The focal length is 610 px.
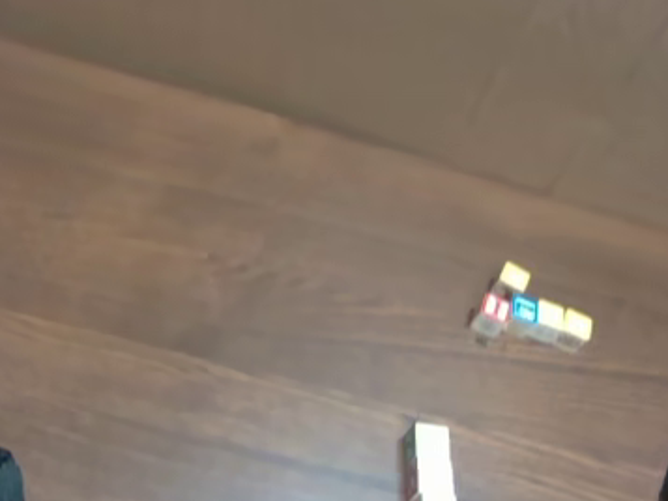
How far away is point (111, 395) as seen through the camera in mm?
512

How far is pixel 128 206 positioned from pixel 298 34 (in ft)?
0.935

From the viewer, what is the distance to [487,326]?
641 mm

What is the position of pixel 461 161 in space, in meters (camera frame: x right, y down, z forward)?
(0.170, -0.118, 0.816)

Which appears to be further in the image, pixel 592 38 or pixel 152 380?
pixel 592 38

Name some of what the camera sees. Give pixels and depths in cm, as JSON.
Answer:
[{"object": "table", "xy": [105, 251], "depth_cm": 60.2}]

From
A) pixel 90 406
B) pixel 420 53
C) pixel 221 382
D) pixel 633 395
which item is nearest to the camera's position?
pixel 90 406

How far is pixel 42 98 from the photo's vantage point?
0.718m

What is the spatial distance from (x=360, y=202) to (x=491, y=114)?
0.653ft

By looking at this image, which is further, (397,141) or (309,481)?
(397,141)

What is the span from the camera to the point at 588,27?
2.169 ft

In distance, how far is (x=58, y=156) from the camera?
667mm

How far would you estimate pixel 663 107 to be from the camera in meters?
0.717

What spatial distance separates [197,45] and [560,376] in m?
0.577

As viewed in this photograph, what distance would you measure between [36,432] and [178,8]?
505 millimetres

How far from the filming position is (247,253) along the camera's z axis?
646mm

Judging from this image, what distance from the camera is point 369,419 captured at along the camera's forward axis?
556mm

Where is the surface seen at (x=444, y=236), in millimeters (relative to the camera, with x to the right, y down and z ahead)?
(132, -17, 733)
